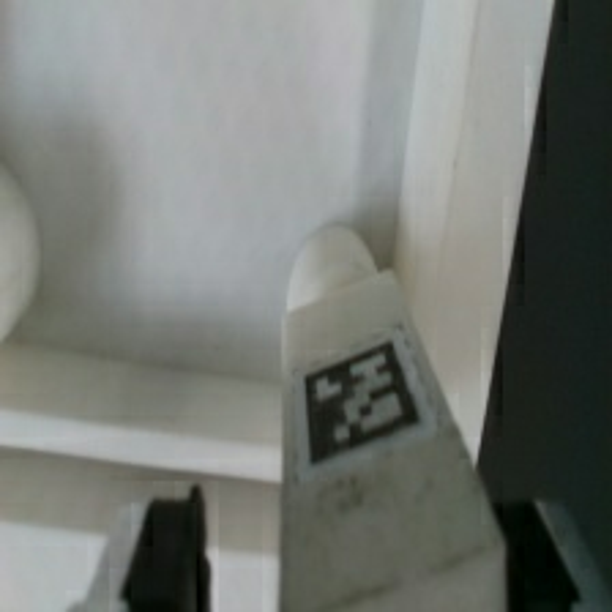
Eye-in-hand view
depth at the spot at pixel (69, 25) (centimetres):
13.2
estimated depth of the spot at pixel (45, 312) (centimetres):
14.9
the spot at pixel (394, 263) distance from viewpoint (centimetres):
15.0
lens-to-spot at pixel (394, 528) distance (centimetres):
6.6
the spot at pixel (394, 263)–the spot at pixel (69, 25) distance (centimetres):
11.2
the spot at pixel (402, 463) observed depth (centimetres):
7.3
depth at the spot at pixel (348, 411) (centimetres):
8.5
